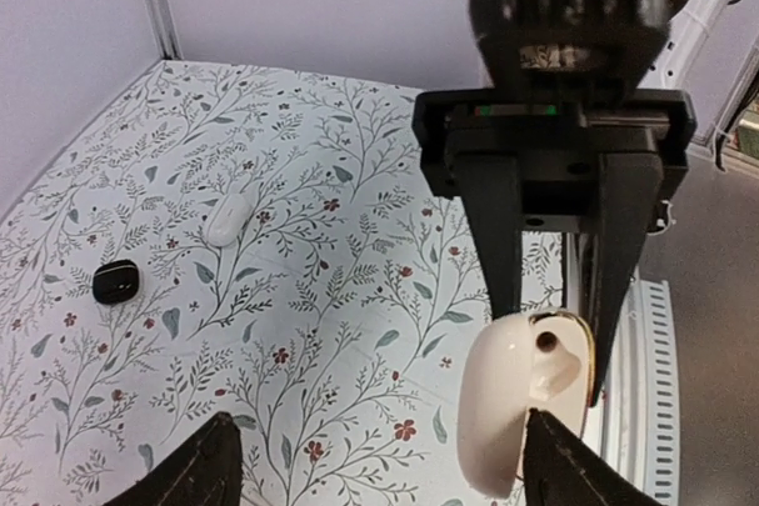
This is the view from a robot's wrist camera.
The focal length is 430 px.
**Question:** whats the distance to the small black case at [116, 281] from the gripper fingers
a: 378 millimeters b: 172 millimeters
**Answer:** a

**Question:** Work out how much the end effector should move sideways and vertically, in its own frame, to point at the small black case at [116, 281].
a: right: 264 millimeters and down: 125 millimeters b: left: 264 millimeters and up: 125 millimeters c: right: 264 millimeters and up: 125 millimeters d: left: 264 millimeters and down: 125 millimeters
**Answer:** d

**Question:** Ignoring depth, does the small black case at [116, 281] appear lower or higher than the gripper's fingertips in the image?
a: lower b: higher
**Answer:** b

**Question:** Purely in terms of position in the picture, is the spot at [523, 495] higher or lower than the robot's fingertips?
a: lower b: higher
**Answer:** a

